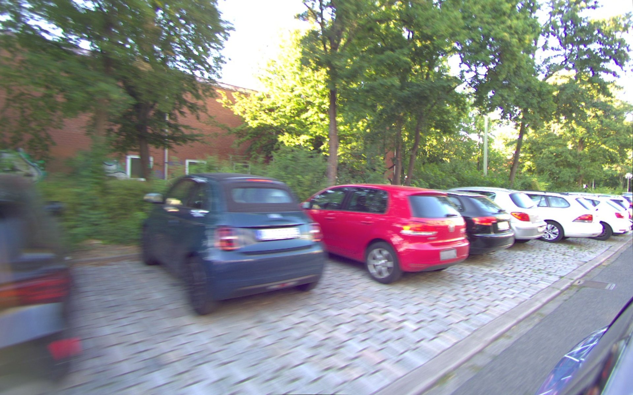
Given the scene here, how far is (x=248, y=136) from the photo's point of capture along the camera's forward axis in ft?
72.9

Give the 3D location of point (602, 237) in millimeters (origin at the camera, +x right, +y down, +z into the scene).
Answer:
(9716, 1416, 10961)

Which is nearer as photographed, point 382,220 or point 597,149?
point 382,220

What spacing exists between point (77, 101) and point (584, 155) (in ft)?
106

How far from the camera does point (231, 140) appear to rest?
25757mm

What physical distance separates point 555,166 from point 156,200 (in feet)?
98.1

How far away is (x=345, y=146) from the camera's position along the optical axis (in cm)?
2220

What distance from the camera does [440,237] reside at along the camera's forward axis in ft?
16.0

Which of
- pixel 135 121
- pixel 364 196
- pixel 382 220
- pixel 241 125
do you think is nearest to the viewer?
pixel 382 220

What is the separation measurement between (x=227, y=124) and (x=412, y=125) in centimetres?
1535

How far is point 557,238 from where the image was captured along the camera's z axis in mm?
9737

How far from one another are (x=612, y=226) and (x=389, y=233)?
10.6 metres

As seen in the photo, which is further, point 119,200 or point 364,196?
point 119,200

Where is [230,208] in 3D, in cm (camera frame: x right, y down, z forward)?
(-90, 15, 363)

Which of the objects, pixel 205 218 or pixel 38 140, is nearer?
pixel 205 218

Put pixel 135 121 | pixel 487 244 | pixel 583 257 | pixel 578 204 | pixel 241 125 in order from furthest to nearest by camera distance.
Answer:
pixel 241 125
pixel 135 121
pixel 578 204
pixel 583 257
pixel 487 244

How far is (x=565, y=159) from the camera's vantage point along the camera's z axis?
26.3 meters

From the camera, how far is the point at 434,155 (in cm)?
3916

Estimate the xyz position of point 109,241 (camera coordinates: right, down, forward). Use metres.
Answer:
(-3.69, 0.83, 5.96)

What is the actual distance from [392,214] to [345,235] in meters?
1.01

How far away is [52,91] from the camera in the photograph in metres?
5.99

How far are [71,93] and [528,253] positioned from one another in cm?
1020

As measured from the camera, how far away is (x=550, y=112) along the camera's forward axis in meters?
13.9
